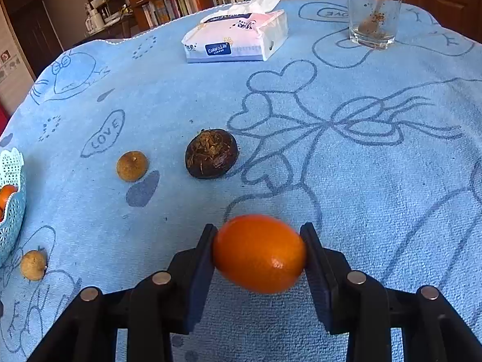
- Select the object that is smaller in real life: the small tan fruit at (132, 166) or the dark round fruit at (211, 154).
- The small tan fruit
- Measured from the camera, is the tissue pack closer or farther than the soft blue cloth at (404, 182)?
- Farther
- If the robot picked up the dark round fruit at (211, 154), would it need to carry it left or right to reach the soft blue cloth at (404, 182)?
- Right
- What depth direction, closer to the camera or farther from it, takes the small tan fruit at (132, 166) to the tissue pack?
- Farther
